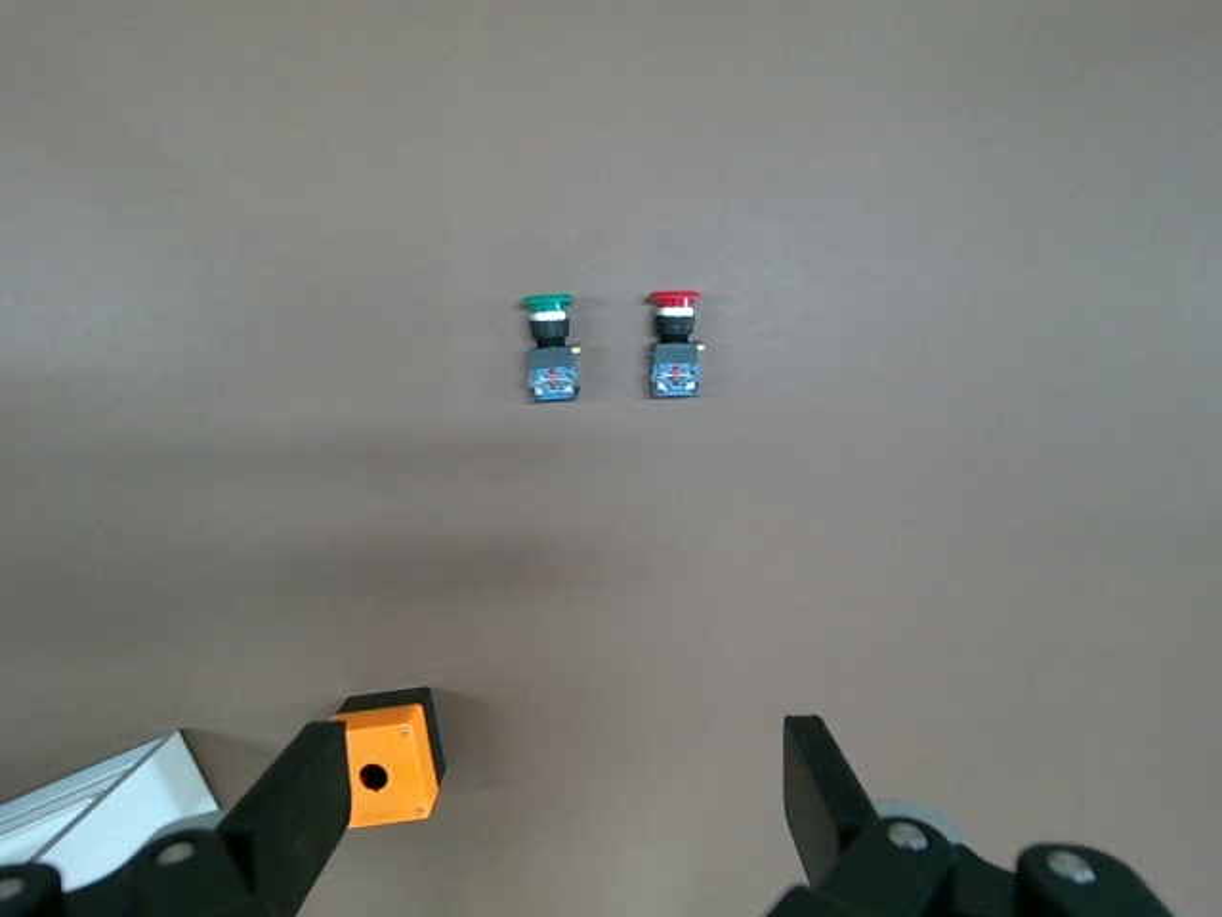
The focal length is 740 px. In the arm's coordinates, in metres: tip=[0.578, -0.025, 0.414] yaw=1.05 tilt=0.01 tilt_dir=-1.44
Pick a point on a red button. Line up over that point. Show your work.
Red button: at (669, 342)
Where the gripper would land: (602, 470)
Gap right in the picture ≈ 0.052 m
Gap up in the picture ≈ 0.098 m
Picture right, in the arm's axes = (cos(yaw), sin(yaw)) = (cos(1.05), sin(1.05)) = (0.498, 0.867)
Picture up, in the arm's axes = (-sin(yaw), cos(yaw)) = (-0.867, 0.498)
Move = gap right × picture right + gap up × picture up = 0.052 × (0.498, 0.867) + 0.098 × (-0.867, 0.498) = (-0.059, 0.094) m
New position = tip + move = (0.578, -0.025) + (-0.059, 0.094) = (0.519, 0.069) m
Distance to move = √((-0.059)² + 0.094²) = 0.111 m
Lined up to begin with (within 0.02 m)? 0.111 ≥ 0.02, so no
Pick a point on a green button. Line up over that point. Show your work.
Green button: at (548, 344)
Where the gripper would land: (602, 470)
Gap right in the picture ≈ -0.038 m
Gap up in the picture ≈ 0.098 m
Picture right, in the arm's axes = (cos(yaw), sin(yaw)) = (cos(1.05), sin(1.05)) = (0.498, 0.867)
Picture up, in the arm's axes = (-sin(yaw), cos(yaw)) = (-0.867, 0.498)
Move = gap right × picture right + gap up × picture up = -0.038 × (0.498, 0.867) + 0.098 × (-0.867, 0.498) = (-0.104, 0.016) m
New position = tip + move = (0.578, -0.025) + (-0.104, 0.016) = (0.474, -0.009) m
Distance to move = √((-0.104)² + 0.016²) = 0.105 m
Lined up to begin with (within 0.02 m)? 0.105 ≥ 0.02, so no
